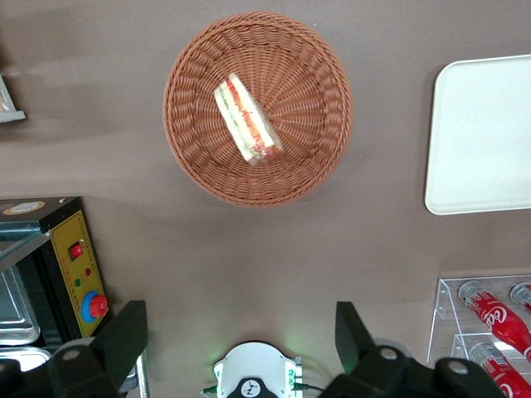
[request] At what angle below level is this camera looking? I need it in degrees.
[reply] ~70 deg
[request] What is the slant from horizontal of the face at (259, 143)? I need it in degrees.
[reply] ~29 deg
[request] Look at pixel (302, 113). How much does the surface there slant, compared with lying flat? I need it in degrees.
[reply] ~4 deg
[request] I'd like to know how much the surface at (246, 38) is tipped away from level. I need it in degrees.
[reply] ~62 deg
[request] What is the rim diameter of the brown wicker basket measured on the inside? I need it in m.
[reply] ~0.273 meters
